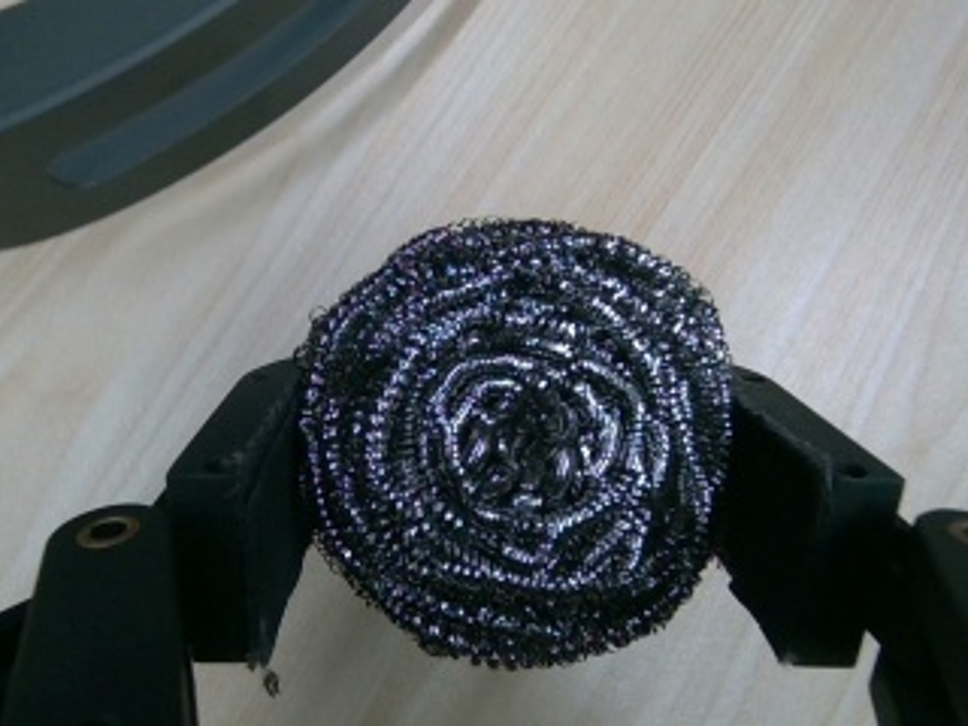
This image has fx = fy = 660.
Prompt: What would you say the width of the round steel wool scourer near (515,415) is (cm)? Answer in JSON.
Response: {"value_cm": 5.3}

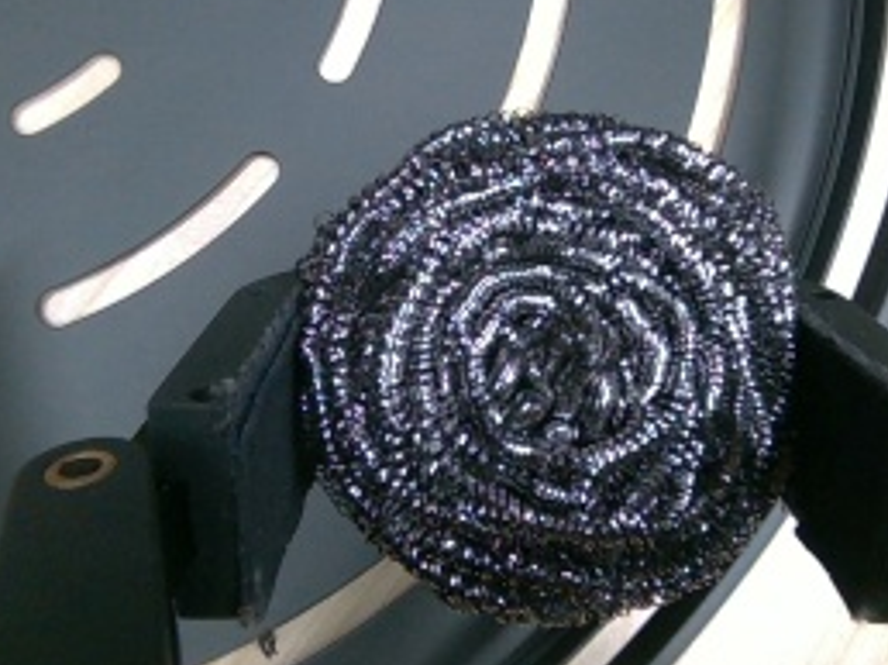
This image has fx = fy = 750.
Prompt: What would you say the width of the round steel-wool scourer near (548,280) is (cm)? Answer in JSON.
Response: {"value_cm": 5.4}

